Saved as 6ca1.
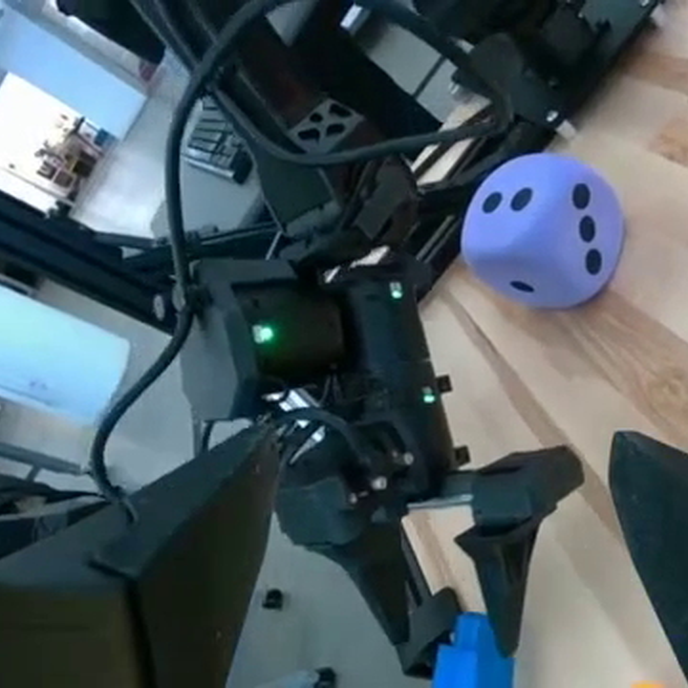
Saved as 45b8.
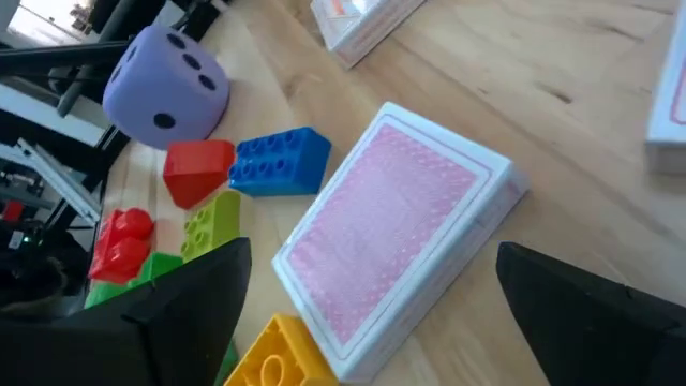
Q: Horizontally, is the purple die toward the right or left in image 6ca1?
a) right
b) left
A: a)
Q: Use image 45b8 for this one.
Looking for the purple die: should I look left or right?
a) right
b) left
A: b)
